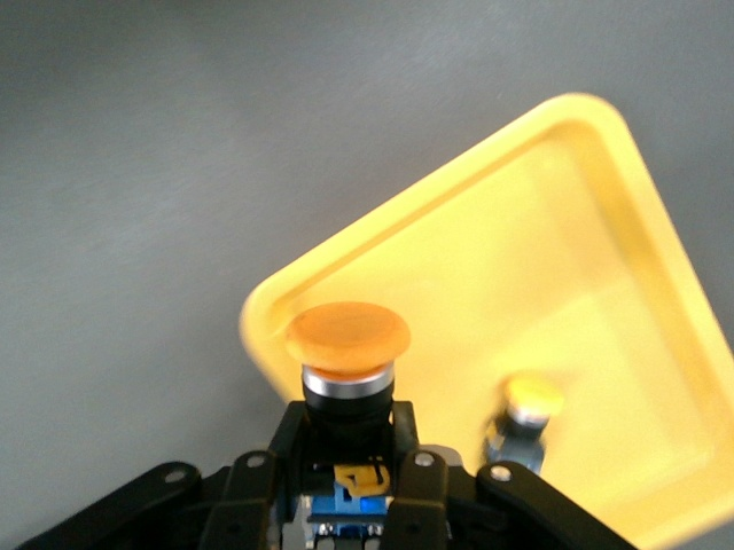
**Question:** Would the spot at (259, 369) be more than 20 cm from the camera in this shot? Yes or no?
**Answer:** Yes.

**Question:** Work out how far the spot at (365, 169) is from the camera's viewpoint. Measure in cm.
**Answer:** 28.8 cm.

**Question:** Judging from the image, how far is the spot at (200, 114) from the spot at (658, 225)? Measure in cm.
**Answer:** 29.2 cm.

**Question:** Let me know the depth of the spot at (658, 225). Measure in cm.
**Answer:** 26.7 cm.

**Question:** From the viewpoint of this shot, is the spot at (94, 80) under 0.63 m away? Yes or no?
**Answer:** Yes.

